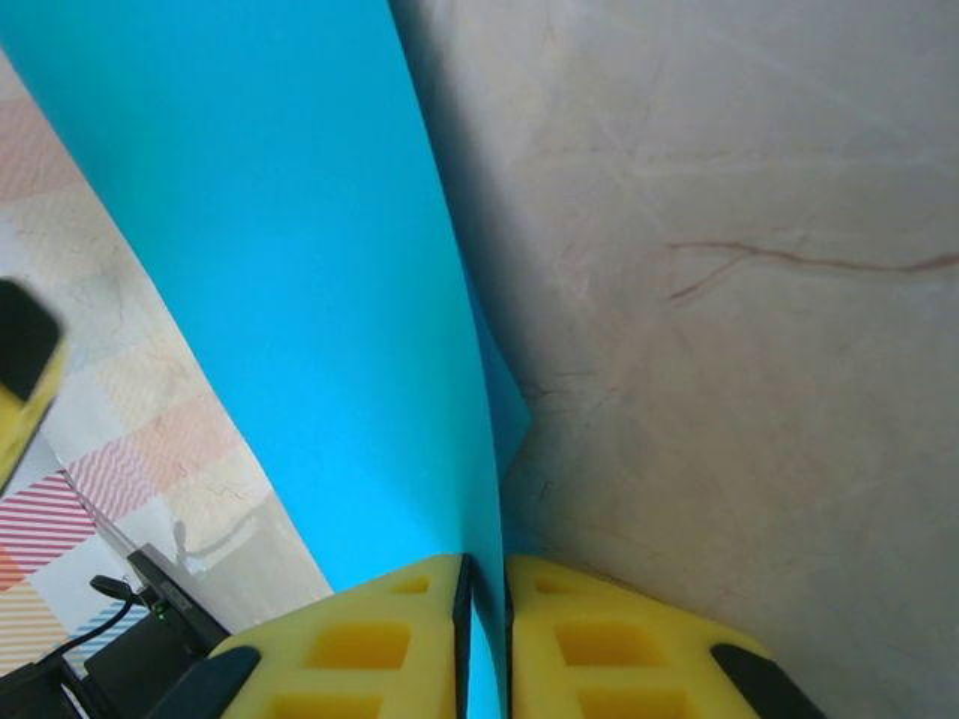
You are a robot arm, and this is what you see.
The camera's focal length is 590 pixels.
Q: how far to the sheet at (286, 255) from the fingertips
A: 2.4 in
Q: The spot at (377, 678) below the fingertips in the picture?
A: yes
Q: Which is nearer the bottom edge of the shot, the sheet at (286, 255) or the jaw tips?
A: the jaw tips
